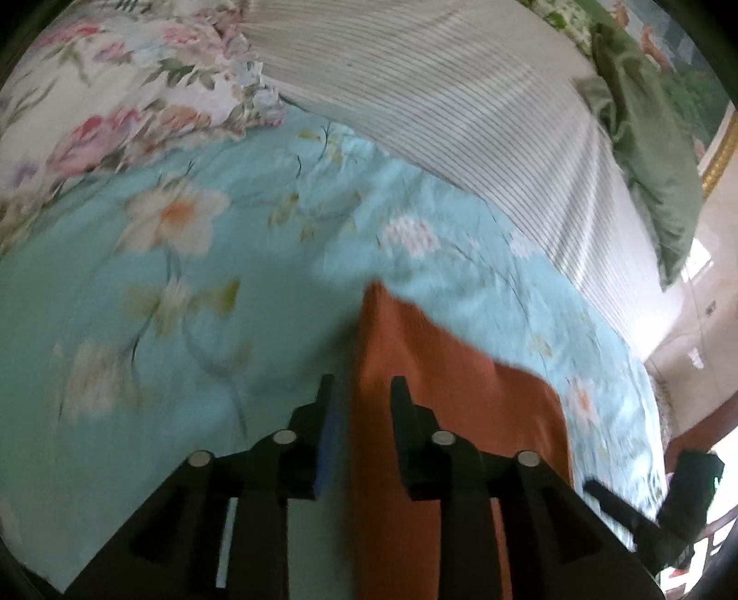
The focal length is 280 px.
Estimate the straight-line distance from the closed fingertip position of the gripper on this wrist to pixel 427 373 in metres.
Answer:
0.08

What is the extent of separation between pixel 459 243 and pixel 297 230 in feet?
0.69

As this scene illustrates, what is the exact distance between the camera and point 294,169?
28.1 centimetres

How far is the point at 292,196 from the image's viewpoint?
0.26 meters

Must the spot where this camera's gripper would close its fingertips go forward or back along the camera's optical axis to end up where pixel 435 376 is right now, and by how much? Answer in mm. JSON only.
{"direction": "forward", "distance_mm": 68}

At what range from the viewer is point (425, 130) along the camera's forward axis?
0.35m

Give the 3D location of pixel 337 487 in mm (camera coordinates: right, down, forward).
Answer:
(-16, 109, 150)

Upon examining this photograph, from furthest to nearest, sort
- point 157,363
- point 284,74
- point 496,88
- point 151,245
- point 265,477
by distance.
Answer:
point 284,74 → point 496,88 → point 151,245 → point 157,363 → point 265,477

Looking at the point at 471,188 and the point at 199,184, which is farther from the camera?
the point at 471,188

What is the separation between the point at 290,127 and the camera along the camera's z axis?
0.31m

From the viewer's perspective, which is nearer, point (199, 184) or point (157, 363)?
point (157, 363)

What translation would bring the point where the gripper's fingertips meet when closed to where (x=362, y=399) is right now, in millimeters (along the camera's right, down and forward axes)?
(0, 16, 25)

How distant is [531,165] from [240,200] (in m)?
0.42

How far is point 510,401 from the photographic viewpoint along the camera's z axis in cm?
22.3

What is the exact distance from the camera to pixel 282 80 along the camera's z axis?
0.32 m

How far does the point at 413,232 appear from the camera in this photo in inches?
12.52

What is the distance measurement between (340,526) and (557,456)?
21.1cm

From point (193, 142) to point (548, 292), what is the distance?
1.889 ft

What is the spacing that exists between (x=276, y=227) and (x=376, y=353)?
5.78 inches

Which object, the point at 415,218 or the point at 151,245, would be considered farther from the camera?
the point at 415,218

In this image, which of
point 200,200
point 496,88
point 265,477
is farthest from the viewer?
point 496,88

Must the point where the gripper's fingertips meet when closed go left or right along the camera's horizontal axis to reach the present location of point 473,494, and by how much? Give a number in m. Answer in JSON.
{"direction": "right", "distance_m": 0.027}

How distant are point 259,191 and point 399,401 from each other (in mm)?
238

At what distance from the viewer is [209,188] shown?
225mm

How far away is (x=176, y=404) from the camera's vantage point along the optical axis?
13.5 centimetres

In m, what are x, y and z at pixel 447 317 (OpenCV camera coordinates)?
(0.085, 0.009, 0.281)

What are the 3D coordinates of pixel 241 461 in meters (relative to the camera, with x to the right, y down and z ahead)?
(-0.037, 0.047, 0.073)
